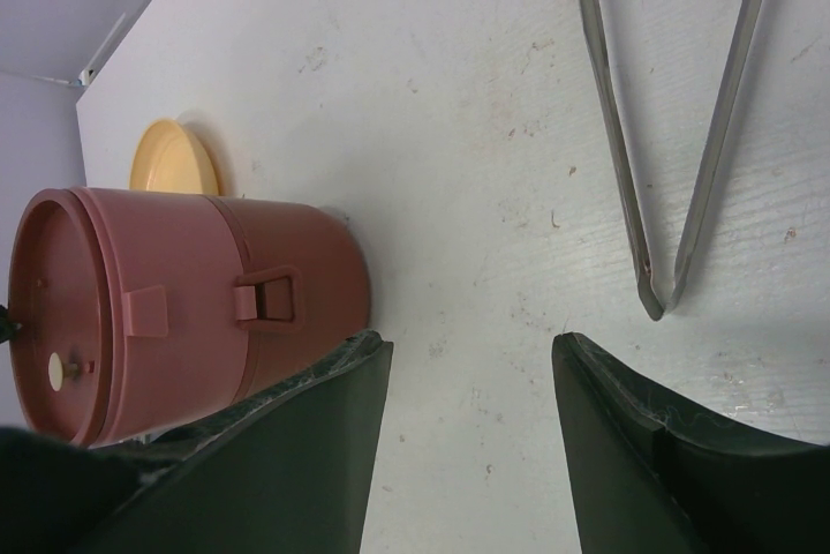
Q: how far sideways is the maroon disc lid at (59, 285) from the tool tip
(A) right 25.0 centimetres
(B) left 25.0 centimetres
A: (B) left 25.0 centimetres
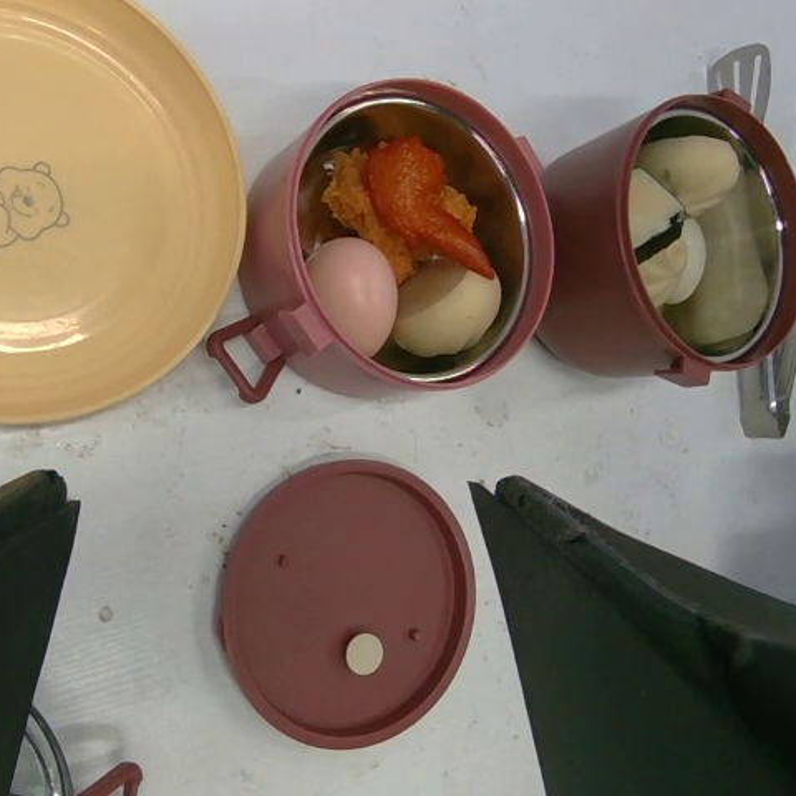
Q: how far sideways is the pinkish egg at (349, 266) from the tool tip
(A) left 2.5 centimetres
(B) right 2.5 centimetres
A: (B) right 2.5 centimetres
